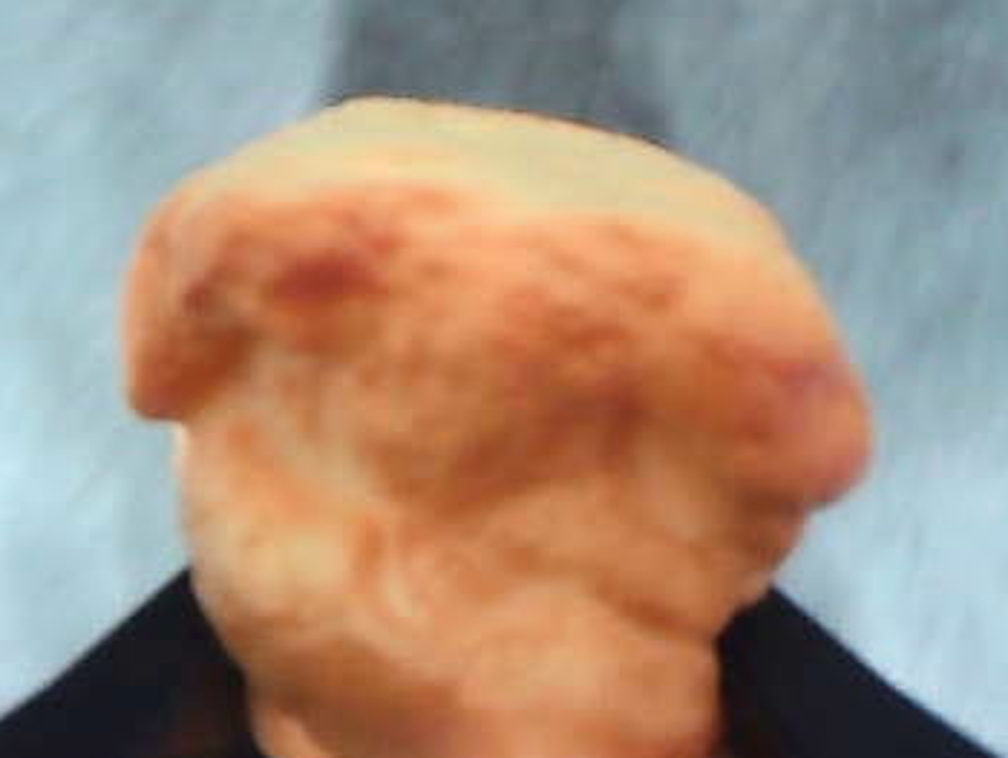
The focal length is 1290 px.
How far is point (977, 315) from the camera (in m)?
0.128
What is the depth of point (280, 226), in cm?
8.2
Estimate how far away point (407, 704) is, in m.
0.077
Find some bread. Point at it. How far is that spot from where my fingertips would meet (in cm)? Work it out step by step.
Where the fingertips would meet: at (468, 532), depth ~ 12.3 cm
Bread: at (493, 500), depth ~ 7.9 cm
Forward = object depth - fingertip depth = 7.9 - 12.3 = -4.4 cm
Right of the fingertips ~ 0.1 cm
Down from the fingertips ~ -1.3 cm
Straight-line distance = sqrt(forward**2 + right**2 + down**2) = sqrt((-4.4)**2 + 0.1**2 + (-1.3)**2) = 4.6 cm
